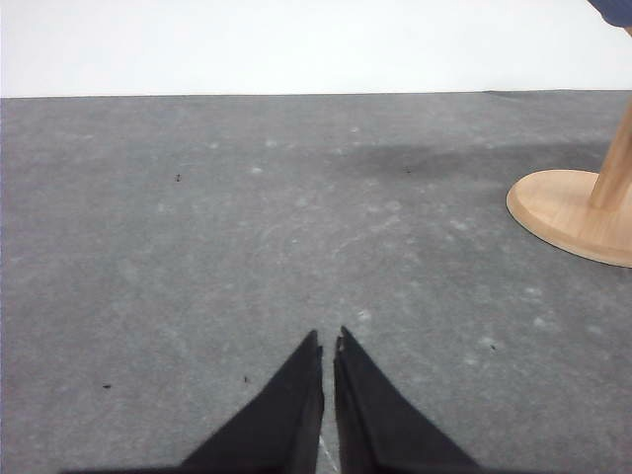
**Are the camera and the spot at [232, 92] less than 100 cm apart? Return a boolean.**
True

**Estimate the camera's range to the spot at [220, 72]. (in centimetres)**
It's about 67.0 cm away.

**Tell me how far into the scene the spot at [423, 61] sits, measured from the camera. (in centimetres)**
70.6 cm from the camera.

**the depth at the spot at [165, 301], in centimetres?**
29.8 cm from the camera.

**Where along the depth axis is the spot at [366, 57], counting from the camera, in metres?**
Close to 0.690 m.

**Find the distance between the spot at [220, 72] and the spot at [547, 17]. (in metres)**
That's roughly 0.508 m.

